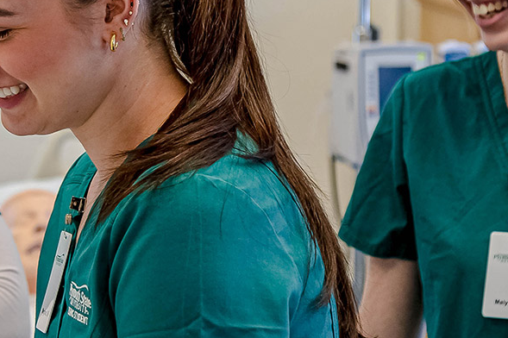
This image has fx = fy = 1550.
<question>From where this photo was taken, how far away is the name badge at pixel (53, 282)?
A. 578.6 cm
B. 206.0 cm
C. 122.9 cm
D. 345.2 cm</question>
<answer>C</answer>
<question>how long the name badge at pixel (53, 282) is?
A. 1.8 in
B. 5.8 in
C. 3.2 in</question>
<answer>C</answer>
